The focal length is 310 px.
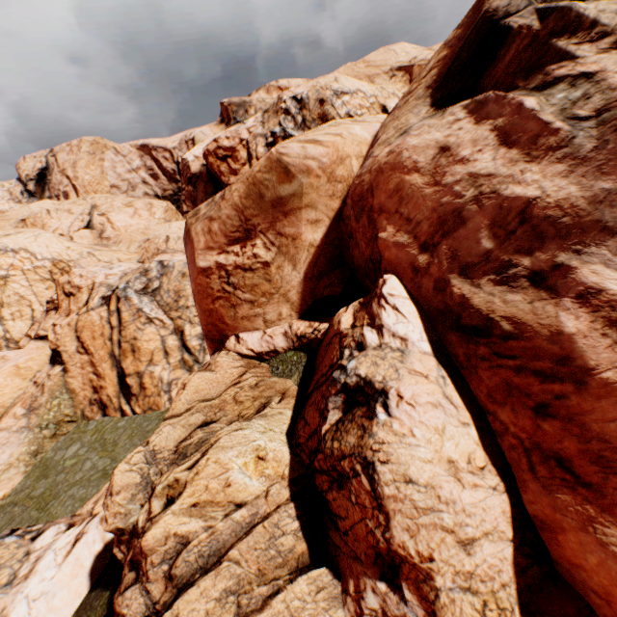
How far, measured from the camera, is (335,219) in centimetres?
463

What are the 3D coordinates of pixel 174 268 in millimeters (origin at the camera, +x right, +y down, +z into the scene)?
(-8889, -2644, 20391)

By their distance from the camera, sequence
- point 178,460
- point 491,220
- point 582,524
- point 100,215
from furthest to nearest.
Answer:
point 100,215 > point 178,460 > point 491,220 > point 582,524

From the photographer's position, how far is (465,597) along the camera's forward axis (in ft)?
7.55

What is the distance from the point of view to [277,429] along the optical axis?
3.75 m

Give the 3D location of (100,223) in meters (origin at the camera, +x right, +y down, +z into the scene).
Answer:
(-32.24, -13.24, 47.88)

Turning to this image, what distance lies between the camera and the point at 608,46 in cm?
268

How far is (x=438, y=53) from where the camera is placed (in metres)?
4.02

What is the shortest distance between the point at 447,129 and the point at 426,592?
4140mm

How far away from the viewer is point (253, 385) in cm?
443

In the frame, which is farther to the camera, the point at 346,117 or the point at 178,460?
the point at 346,117

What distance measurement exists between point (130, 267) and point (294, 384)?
23.1m

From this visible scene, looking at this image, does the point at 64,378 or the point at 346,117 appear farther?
the point at 346,117

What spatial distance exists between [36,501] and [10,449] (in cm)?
469

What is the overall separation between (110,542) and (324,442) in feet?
21.1

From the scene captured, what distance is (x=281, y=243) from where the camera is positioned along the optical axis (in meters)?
4.74

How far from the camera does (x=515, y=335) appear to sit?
7.97 feet

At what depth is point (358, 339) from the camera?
10.5 feet

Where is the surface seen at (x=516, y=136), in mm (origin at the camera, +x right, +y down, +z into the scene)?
(1865, -1545, 2770)

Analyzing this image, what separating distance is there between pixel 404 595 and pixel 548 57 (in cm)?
501

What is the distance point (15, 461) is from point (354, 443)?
23.1 metres

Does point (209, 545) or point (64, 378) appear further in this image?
point (64, 378)

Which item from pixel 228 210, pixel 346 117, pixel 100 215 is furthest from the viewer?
pixel 346 117
